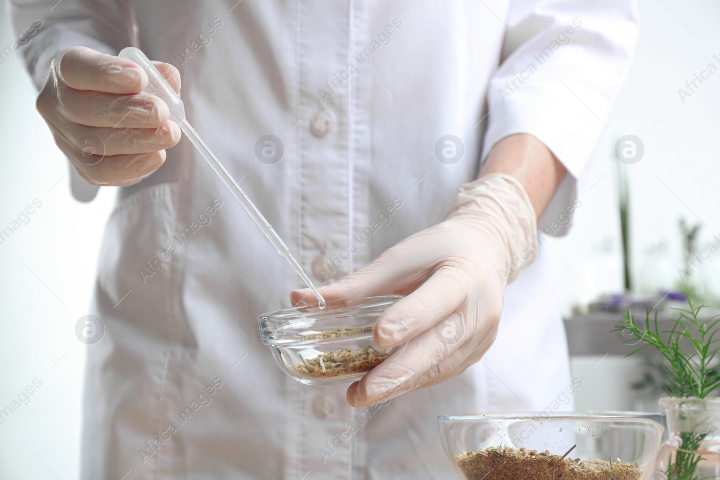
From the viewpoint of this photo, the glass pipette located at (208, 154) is 29.1 centimetres away.
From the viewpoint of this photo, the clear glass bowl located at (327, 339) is 26.3 centimetres away.
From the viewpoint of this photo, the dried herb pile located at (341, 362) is 26.7 centimetres away.
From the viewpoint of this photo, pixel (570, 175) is 42.3 centimetres away.
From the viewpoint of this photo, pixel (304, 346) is 26.5 centimetres away.
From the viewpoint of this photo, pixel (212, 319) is 38.9 centimetres away.
